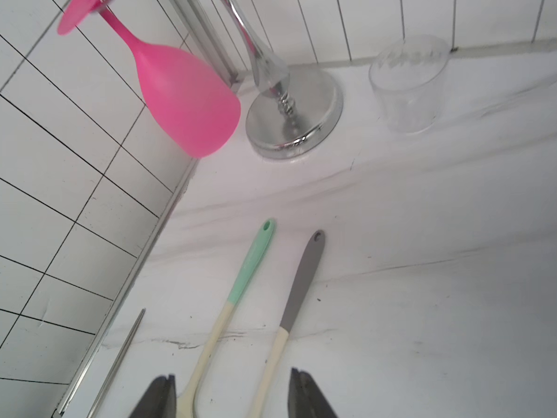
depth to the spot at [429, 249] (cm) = 33.8
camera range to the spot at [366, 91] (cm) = 47.2
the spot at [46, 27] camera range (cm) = 38.2
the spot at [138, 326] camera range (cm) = 42.7
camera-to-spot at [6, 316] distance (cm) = 38.6
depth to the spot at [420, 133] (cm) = 40.9
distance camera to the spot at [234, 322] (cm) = 37.7
